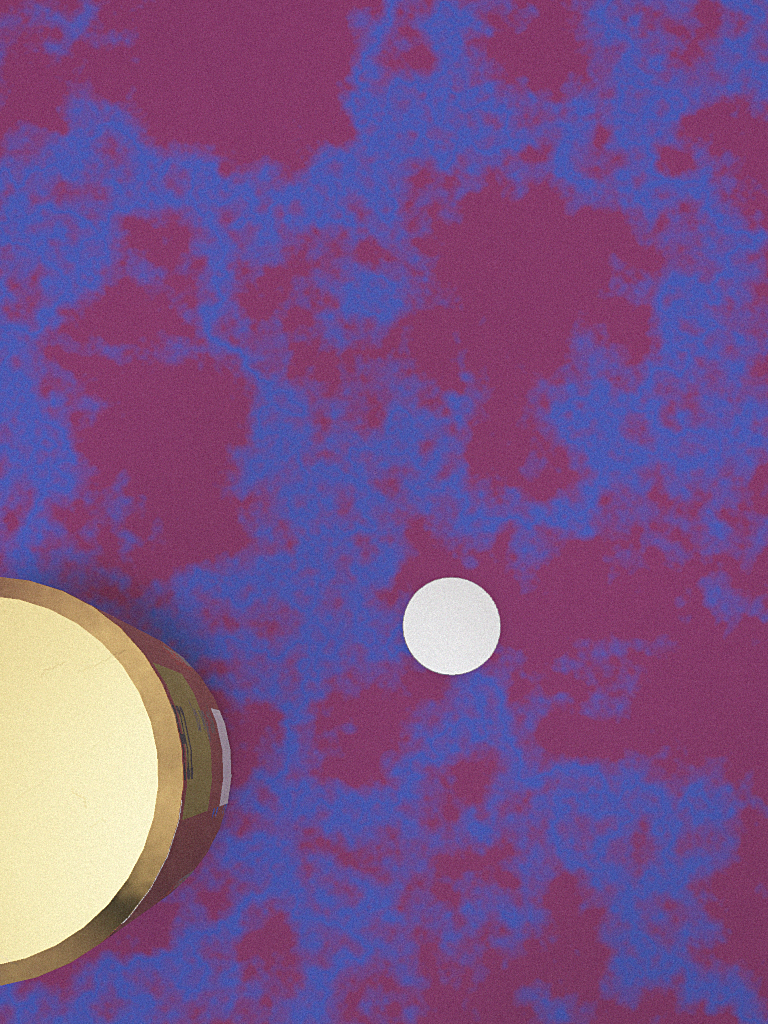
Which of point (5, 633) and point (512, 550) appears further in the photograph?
point (512, 550)

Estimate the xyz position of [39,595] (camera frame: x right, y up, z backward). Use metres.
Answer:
(-0.063, -0.015, -0.297)

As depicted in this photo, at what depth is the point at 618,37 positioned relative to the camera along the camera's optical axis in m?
0.428

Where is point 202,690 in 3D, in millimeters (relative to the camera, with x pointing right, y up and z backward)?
(-42, -42, -377)

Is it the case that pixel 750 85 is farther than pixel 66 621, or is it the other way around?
pixel 750 85

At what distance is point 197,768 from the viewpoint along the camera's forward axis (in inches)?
12.58

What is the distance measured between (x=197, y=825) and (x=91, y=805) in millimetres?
47

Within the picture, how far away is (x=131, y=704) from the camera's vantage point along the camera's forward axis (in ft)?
0.960

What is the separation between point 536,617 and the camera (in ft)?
1.331

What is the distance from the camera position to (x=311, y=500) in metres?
0.410

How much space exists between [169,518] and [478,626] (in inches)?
3.25

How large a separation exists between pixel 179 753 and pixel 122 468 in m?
0.131

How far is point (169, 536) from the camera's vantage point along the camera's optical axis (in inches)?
16.07

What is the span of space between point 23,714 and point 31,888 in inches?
1.21

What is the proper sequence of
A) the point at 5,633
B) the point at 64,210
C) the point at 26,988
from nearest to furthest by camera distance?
the point at 5,633 < the point at 26,988 < the point at 64,210

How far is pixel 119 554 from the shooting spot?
1.336 feet

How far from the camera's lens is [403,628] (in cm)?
40.3
